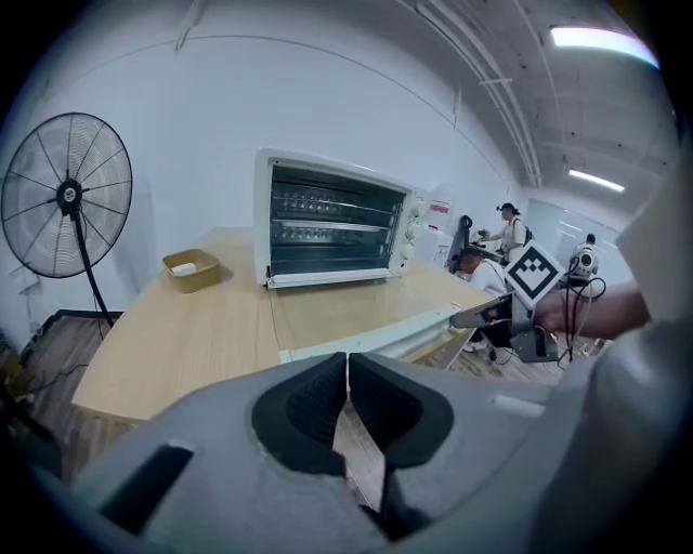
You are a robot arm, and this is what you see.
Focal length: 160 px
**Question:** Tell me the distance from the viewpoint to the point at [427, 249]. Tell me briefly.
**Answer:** 1584 mm, roughly.

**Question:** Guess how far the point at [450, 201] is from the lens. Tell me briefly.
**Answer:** The point at [450, 201] sits about 1407 mm away.

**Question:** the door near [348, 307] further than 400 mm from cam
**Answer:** No

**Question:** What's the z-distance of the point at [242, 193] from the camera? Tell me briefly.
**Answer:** Maybe 835 mm.

